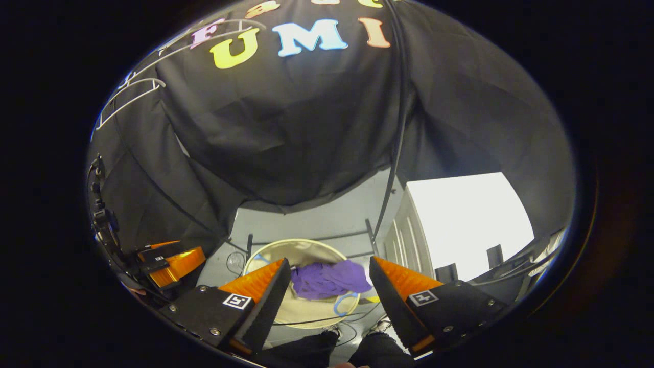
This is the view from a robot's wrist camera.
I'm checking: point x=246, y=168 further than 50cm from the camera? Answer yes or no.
Yes
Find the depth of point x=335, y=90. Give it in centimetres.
71.5cm
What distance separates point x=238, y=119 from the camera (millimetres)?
735mm
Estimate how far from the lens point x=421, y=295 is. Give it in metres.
0.061m
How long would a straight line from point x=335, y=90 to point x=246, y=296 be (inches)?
36.4in
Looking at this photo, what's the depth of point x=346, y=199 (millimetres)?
1120mm
